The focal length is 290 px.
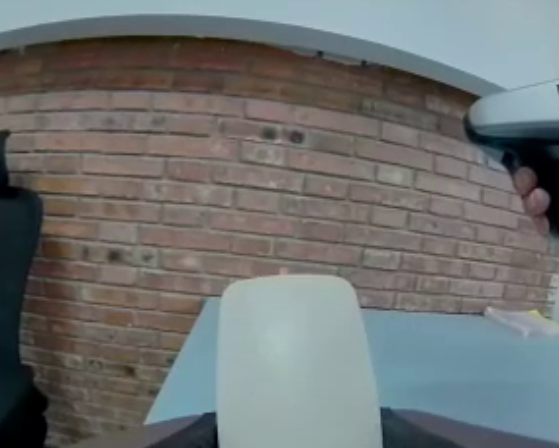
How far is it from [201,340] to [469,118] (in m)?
0.534

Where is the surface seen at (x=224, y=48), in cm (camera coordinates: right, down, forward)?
(-14.5, -46.6, 74.0)

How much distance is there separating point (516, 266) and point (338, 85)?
2.713 ft

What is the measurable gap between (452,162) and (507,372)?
594 mm

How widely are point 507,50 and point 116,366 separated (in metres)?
1.442

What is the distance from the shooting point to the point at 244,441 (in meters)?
0.071

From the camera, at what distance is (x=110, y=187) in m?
0.741

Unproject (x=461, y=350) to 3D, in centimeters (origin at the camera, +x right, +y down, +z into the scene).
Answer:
(41.2, 27.5, 55.7)

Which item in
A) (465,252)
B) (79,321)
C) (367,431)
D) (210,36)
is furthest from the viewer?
(465,252)

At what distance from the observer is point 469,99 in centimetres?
79.4

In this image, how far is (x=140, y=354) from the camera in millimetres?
768

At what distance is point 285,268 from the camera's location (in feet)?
2.576

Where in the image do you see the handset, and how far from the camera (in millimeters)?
(295,437), 69 millimeters

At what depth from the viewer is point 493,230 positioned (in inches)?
32.46

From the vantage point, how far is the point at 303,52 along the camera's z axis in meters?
0.746

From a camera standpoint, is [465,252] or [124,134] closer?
[124,134]

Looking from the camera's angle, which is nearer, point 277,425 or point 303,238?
point 277,425

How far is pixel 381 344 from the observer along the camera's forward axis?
0.573m
